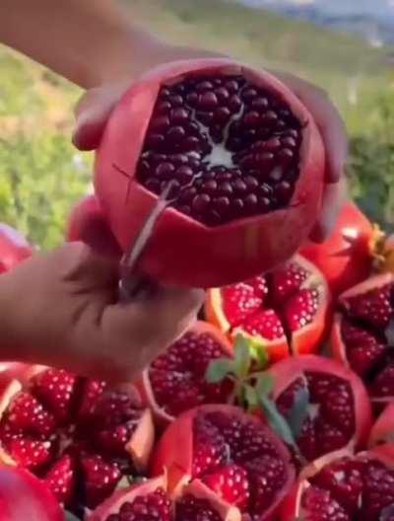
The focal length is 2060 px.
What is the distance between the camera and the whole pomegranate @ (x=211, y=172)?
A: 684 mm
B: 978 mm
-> B
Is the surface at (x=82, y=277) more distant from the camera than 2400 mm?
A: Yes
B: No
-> B
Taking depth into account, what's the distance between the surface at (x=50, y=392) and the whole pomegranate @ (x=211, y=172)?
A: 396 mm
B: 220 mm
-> A
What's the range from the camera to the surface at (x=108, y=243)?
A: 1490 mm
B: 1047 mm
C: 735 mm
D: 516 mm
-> B
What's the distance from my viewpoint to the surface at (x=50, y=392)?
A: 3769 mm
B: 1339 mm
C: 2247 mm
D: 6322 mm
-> B
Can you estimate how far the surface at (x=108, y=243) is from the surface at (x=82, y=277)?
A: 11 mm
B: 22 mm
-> B
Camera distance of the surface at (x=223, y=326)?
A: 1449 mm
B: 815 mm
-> A
